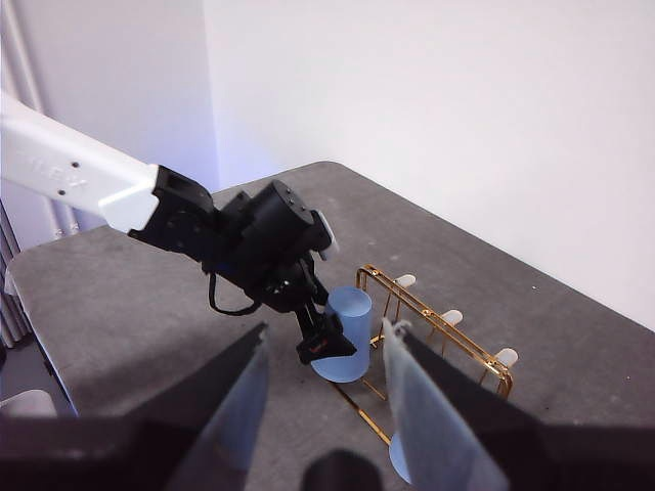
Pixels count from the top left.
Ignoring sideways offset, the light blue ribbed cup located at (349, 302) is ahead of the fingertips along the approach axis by 38.2 cm.
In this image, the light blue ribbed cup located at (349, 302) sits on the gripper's right.
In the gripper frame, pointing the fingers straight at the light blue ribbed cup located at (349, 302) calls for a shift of 1.6 cm to the right and 19.1 cm down.
